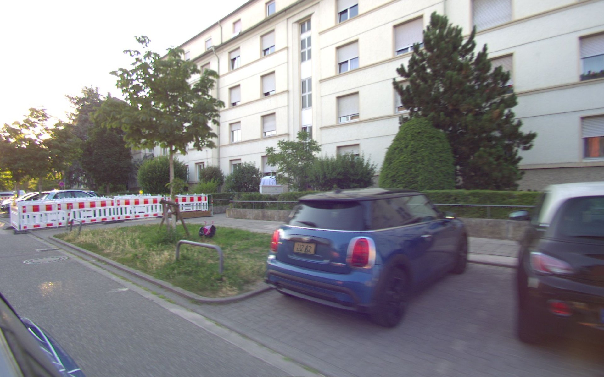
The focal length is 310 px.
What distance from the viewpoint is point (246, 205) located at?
1511 cm

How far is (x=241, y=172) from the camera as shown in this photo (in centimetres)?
2097

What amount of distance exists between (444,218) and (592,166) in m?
11.5

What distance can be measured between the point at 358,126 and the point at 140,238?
524 inches

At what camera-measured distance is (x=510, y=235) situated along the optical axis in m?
7.52

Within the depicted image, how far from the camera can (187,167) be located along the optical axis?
27.9 metres

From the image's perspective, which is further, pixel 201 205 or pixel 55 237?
pixel 201 205

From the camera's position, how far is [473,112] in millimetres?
9960

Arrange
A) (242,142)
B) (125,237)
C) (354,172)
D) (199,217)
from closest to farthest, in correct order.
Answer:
(125,237)
(354,172)
(199,217)
(242,142)

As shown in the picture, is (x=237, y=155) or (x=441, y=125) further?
(x=237, y=155)

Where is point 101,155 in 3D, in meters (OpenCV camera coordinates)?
(-20.69, -3.33, 33.22)

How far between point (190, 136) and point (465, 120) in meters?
8.70

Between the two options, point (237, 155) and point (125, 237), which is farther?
point (237, 155)

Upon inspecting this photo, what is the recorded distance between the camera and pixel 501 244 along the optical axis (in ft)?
24.8

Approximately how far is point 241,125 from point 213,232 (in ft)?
59.1

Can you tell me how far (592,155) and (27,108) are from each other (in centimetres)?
3043

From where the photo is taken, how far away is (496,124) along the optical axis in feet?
32.7

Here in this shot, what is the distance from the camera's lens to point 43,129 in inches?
815

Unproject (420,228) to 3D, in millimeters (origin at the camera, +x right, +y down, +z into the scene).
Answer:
(1485, 481, 3773)

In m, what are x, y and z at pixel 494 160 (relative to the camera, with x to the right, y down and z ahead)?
(5.99, -0.81, 9.55)

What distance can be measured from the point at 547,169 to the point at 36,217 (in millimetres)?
22183

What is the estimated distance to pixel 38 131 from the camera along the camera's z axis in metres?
21.2

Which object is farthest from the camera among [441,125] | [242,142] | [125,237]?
[242,142]
